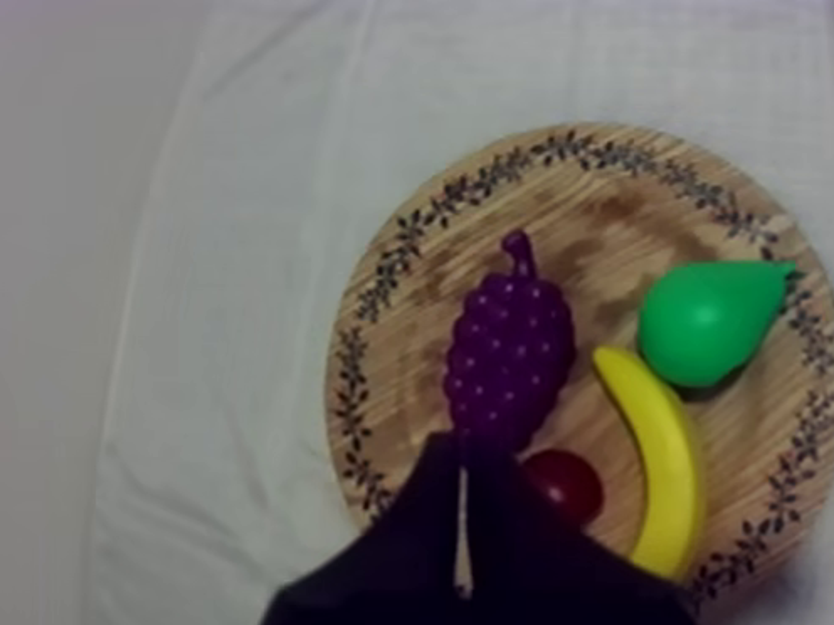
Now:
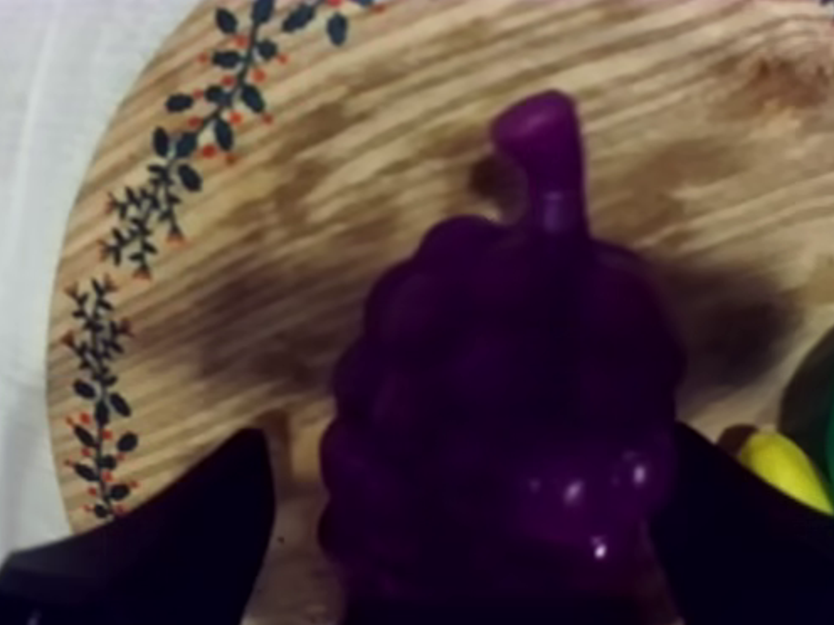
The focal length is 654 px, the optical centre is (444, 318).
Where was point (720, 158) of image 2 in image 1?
[592, 245]
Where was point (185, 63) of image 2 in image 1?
[388, 239]
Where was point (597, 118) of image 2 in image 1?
[542, 241]
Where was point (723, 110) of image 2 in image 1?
[591, 226]
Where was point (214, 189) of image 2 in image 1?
[402, 286]
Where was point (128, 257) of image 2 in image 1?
[367, 316]
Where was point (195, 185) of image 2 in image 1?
[395, 285]
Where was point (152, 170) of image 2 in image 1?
[377, 281]
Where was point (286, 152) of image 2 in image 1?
[429, 270]
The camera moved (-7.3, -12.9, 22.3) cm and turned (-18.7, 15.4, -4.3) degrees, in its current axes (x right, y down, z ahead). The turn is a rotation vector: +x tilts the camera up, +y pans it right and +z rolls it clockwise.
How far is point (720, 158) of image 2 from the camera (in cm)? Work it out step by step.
In image 1: (592, 245)
Lens distortion: too large to triangulate
Depth ≈ 14.6 cm
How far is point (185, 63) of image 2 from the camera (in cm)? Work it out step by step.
In image 1: (388, 239)
Lens distortion: too large to triangulate
Depth ≈ 15.0 cm
